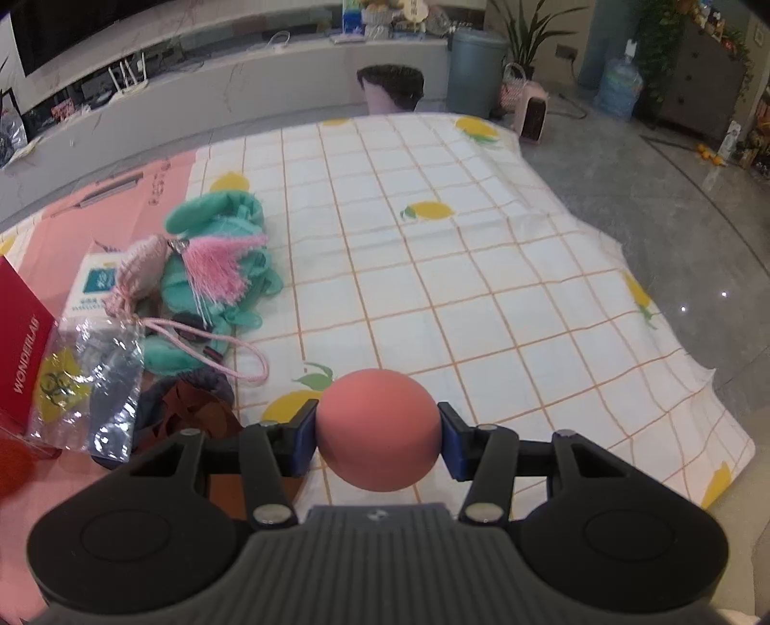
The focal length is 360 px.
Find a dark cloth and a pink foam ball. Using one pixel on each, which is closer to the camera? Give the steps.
Dark cloth: pixel (218, 384), depth ≈ 20.9 cm
Pink foam ball: pixel (378, 427), depth ≈ 11.6 cm
Depths: 11.6 < 20.9
Answer: pink foam ball
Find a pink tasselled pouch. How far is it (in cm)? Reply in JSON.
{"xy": [144, 265], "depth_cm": 21.9}
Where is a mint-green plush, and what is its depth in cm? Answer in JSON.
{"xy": [178, 281], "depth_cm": 24.8}
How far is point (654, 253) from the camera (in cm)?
94.4
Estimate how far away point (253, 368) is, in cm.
24.0
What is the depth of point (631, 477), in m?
0.062
